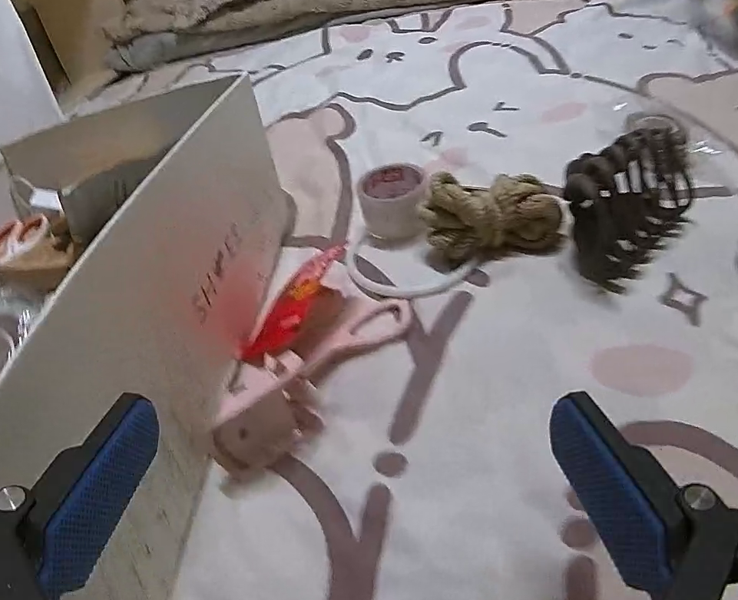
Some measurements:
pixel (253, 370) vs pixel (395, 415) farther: pixel (253, 370)
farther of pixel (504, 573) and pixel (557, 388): pixel (557, 388)
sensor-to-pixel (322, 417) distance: 21 cm
